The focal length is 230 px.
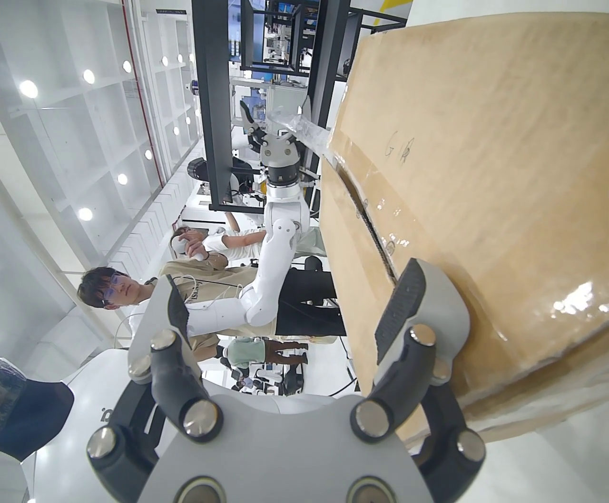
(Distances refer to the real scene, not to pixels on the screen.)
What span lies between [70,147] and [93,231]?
3.804 feet

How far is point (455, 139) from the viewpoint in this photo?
0.336 ft

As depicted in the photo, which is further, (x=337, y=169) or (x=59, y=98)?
(x=59, y=98)

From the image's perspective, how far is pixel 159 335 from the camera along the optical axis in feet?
0.254

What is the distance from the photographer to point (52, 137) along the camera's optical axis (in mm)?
2531

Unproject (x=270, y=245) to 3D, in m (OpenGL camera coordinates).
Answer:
(-0.070, 0.008, -0.537)

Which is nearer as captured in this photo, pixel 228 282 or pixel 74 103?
pixel 228 282

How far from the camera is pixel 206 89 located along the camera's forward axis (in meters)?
0.596

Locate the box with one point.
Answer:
(476, 166)

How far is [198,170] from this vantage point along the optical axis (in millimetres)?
1671

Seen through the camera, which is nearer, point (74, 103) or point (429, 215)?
point (429, 215)

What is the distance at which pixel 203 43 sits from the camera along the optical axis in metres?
0.530

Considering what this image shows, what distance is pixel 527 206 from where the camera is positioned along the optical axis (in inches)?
2.84

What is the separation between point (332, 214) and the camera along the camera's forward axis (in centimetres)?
28.6

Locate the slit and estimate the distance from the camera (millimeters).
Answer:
(368, 223), 182 millimeters

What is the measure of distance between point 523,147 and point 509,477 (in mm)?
320

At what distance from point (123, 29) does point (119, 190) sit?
8.883 ft

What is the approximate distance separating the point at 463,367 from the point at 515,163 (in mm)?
79

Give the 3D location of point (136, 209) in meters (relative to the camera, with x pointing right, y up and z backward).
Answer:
(-2.978, 0.724, -4.091)
